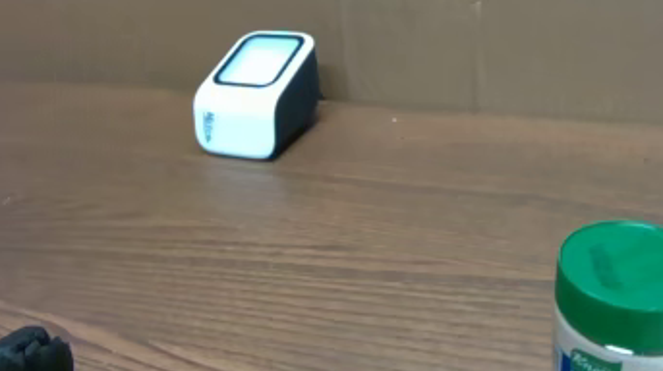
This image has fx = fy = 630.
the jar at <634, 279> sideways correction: right 10.3 cm
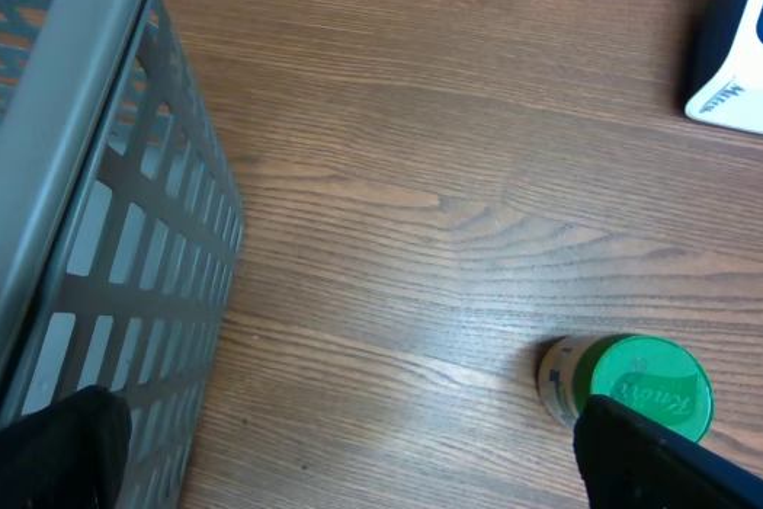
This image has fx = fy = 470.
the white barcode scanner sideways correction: right 27.5 cm
